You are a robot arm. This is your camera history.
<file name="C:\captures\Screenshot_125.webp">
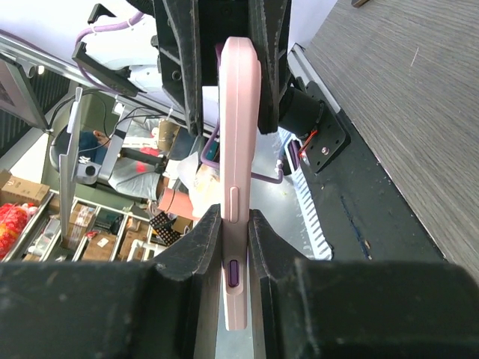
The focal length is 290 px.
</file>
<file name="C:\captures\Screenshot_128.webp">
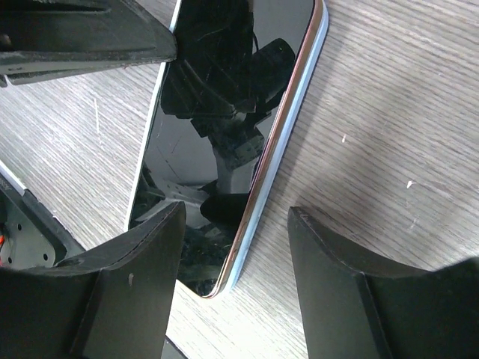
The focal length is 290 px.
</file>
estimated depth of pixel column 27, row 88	9.4 inches
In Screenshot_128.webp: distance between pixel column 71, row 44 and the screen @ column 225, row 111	2.8 inches
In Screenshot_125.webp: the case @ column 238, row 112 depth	3.9 inches
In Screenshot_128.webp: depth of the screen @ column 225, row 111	5.9 inches
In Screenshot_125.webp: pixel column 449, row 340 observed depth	1.1 inches
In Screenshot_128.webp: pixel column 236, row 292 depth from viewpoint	6.8 inches
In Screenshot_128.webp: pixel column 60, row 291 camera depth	1.9 inches
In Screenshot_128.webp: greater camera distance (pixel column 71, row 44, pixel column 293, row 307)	Pixel column 293, row 307
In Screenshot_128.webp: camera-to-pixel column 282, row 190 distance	6.0 inches
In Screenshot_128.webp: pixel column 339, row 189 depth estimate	5.5 inches
